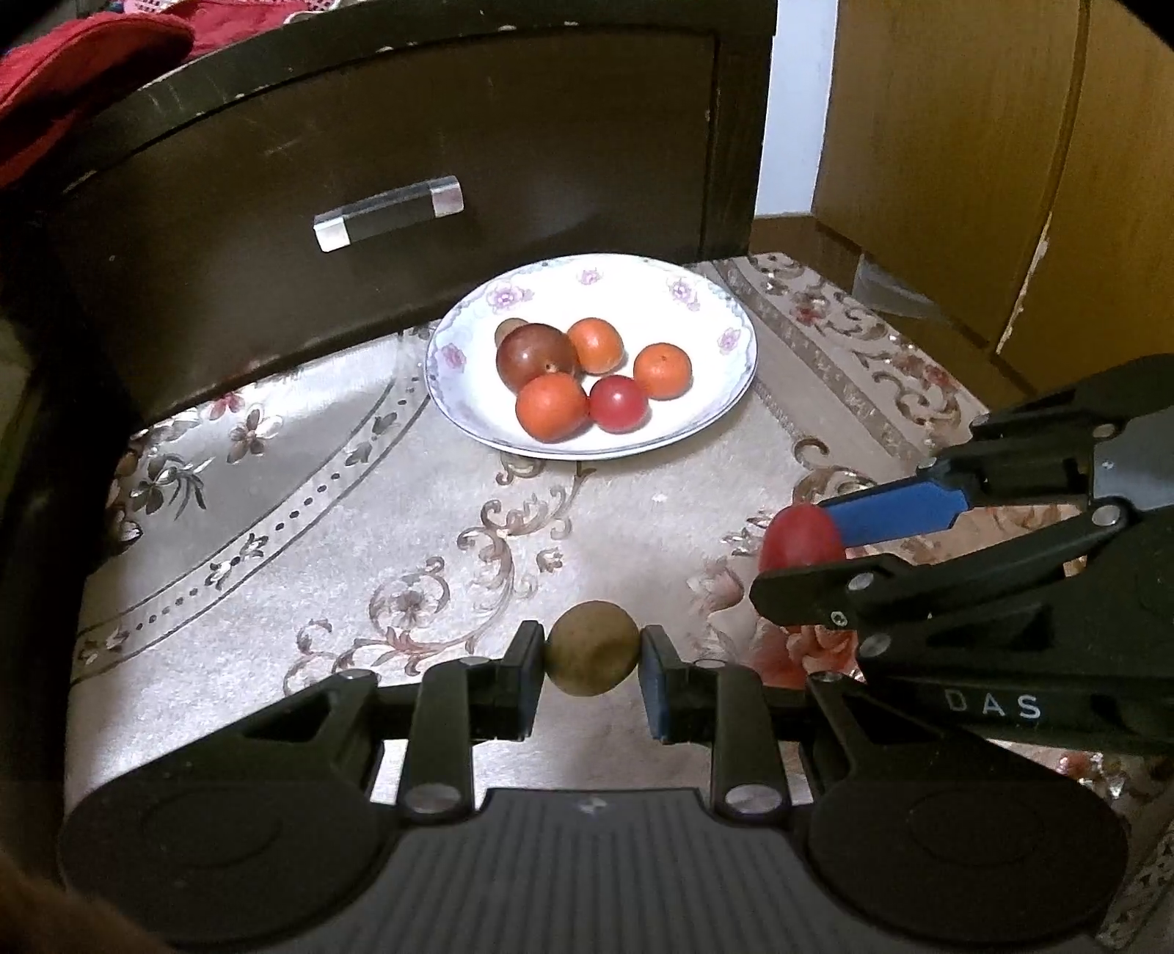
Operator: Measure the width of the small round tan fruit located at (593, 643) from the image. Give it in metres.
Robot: 0.027 m
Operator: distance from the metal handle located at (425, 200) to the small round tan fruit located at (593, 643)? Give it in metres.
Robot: 0.266 m
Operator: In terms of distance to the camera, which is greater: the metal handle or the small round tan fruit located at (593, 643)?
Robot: the metal handle
